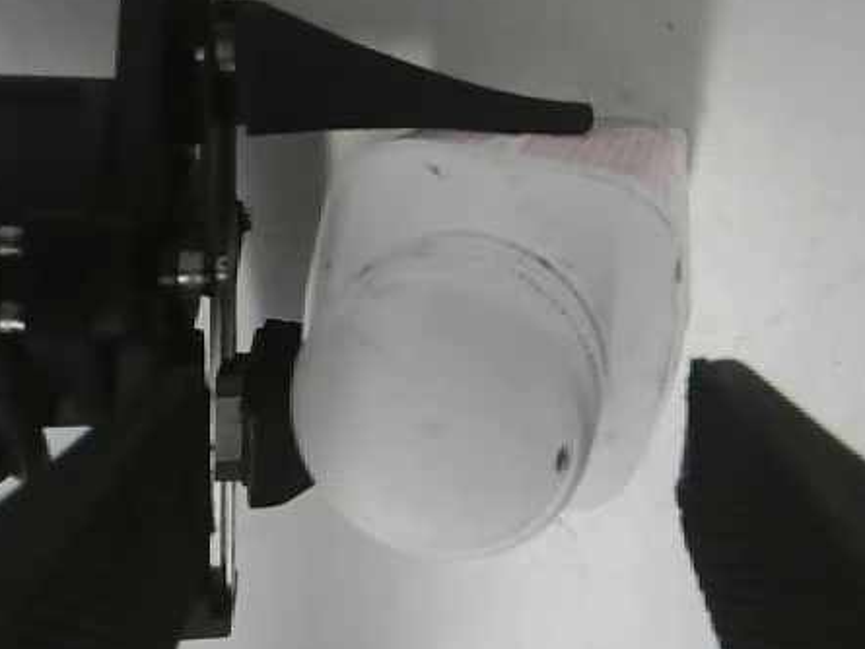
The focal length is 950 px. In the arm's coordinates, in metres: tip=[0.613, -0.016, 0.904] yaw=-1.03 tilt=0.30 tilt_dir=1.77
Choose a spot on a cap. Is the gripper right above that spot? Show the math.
Cap: pixel (453, 395)
Spot straight below the gripper: (447, 432)
Offset right in the picture ≈ 0.002 m
Offset up in the picture ≈ 0.008 m
Picture right, in the arm's axes = (cos(yaw), sin(yaw)) = (cos(-1.03), sin(-1.03)) = (0.515, -0.857)
Picture up, in the arm's axes = (-sin(yaw), cos(yaw)) = (0.857, 0.515)
Move = offset right · picture right + offset up · picture up = 0.002 · (0.515, -0.857) + 0.008 · (0.857, 0.515) = (0.008, 0.002) m
Target = tip + move = (0.613, -0.016) + (0.008, 0.002) = (0.621, -0.014) m
Length of the move = √(0.008² + 0.002²) = 0.008 m
Lined up (within 0.02 m)? 0.008 < 0.02, so yes
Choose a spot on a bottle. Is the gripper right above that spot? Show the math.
Bottle: pixel (628, 218)
Spot straight below the gripper: (447, 432)
Offset right in the picture ≈ 0.019 m
Offset up in the picture ≈ 0.022 m
Picture right, in the arm's axes = (cos(yaw), sin(yaw)) = (cos(-1.03), sin(-1.03)) = (0.515, -0.857)
Picture up, in the arm's axes = (-sin(yaw), cos(yaw)) = (0.857, 0.515)
Move = offset right · picture right + offset up · picture up = 0.019 · (0.515, -0.857) + 0.022 · (0.857, 0.515) = (0.029, -0.005) m
Target = tip + move = (0.613, -0.016) + (0.029, -0.005) = (0.642, -0.021) m
Length of the move = √(0.029² + (-0.005)²) = 0.029 m
Lined up (within 0.02 m)? 0.029 ≥ 0.02, so no
